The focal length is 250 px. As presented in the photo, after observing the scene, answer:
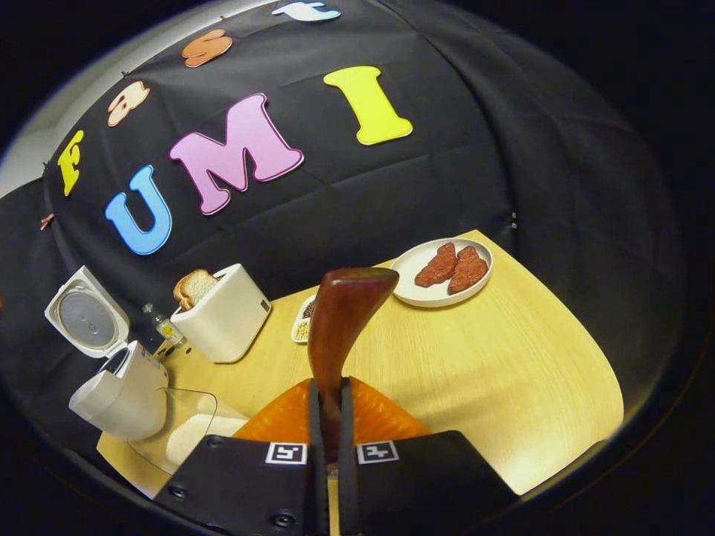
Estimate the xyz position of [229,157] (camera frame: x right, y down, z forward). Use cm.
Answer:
(-34.7, -35.8, 52.8)

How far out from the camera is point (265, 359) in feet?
1.31

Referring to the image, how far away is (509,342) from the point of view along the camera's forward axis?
0.23 meters

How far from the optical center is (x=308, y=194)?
1.956ft

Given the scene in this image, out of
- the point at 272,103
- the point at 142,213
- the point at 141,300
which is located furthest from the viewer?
the point at 141,300

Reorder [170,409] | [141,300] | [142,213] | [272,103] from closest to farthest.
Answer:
[170,409] → [272,103] → [142,213] → [141,300]

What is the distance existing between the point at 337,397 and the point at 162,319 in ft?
2.47

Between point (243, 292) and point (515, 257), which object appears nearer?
point (243, 292)

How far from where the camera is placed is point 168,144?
1.552ft

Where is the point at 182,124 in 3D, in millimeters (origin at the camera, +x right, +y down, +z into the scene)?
(-518, -521, 450)

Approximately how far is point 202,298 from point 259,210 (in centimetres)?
33.3

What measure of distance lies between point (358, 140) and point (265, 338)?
591 millimetres

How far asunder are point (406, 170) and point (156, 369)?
85.8 cm

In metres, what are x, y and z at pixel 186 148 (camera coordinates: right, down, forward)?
(-0.499, -0.424, 0.493)

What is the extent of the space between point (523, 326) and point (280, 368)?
382 mm

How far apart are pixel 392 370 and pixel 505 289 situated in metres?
0.21

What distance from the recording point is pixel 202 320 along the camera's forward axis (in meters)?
0.37

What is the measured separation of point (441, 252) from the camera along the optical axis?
441mm

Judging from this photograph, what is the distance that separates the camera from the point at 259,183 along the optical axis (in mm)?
572

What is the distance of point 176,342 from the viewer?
572 millimetres

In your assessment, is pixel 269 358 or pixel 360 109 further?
pixel 360 109

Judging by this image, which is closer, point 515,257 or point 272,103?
point 272,103

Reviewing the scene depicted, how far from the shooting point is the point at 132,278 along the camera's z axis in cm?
63.0
